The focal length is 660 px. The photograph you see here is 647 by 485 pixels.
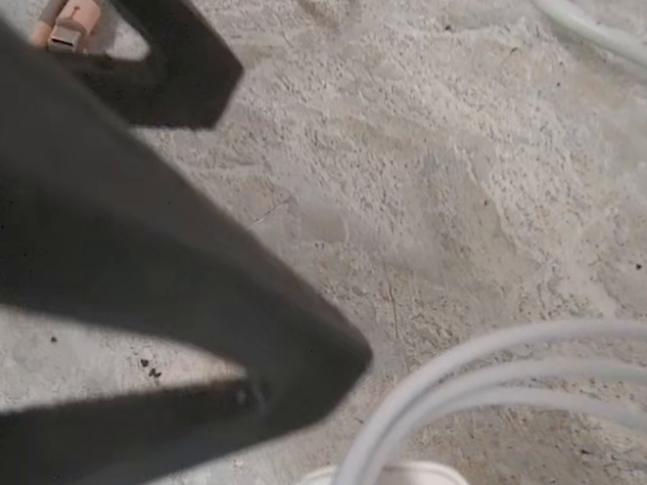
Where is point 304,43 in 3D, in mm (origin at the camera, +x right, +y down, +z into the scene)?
(-5, -64, 258)

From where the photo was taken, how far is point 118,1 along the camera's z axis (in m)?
0.12

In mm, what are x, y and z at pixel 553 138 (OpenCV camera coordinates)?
(77, -30, 221)

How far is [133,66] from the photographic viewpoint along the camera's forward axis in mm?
127

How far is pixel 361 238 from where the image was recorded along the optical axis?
21.0 centimetres

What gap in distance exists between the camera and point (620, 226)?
20.0 centimetres

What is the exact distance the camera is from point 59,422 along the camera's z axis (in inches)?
2.94

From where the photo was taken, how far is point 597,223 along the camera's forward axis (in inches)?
7.93

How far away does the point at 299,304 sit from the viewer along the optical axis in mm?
78

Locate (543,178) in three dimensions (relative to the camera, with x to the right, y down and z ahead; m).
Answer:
(0.072, -0.018, 0.213)

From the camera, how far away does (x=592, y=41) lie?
237 millimetres

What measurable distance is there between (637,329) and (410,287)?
6.6 cm

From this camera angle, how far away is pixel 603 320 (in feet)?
0.58
